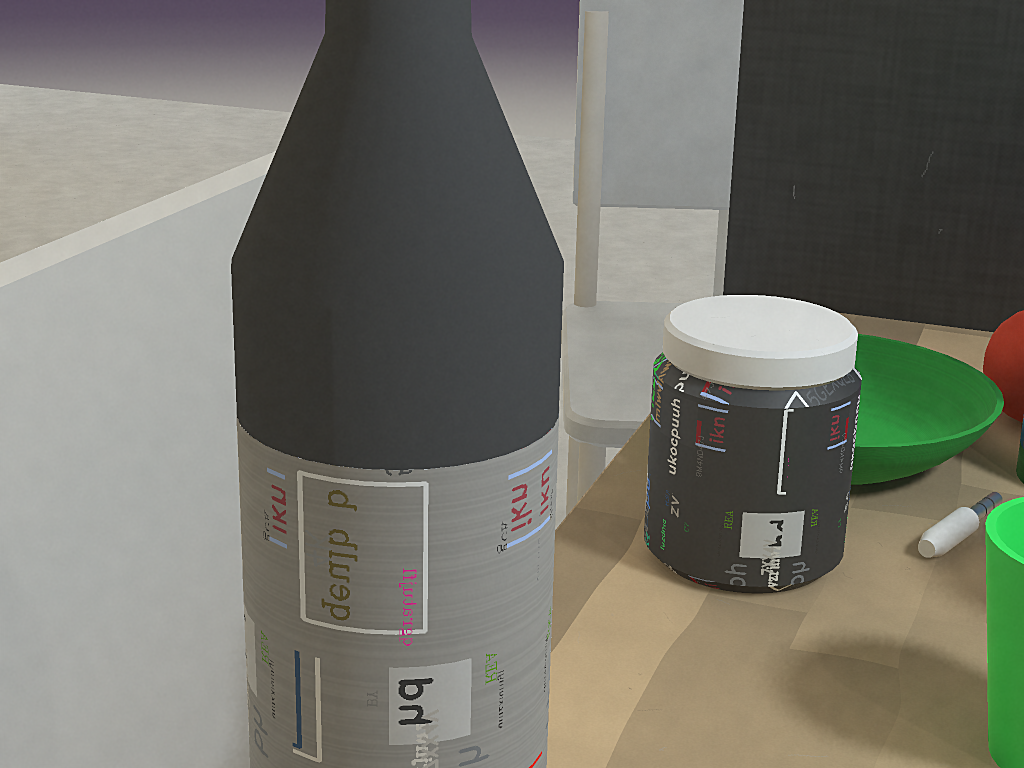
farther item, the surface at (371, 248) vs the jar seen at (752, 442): the jar seen at (752, 442)
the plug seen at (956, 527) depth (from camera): 66 centimeters
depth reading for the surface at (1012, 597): 48 centimeters
